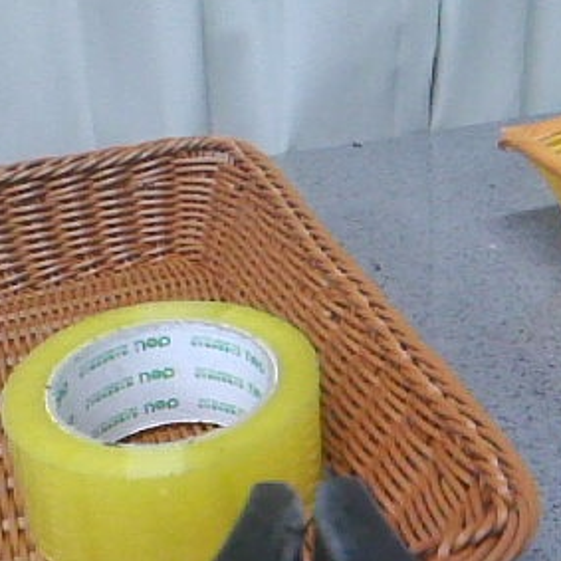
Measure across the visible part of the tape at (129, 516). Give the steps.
Physical size ≈ 10.1 cm
Edge pixels: (16, 471), (319, 421)
Size in pixels = √((319 − 16)² + (471 − 421)²) = 307 px
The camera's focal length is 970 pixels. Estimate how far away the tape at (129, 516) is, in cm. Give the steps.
Distance = focal length × physical size ÷ size in pixels = 970 × 10.1 ÷ 307 = 31.9 cm
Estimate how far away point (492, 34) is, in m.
0.698
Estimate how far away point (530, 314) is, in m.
0.498
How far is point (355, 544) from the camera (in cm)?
9.3
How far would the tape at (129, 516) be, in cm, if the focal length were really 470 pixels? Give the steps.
Distance = focal length × physical size ÷ size in pixels = 470 × 10.1 ÷ 307 = 15.5 cm
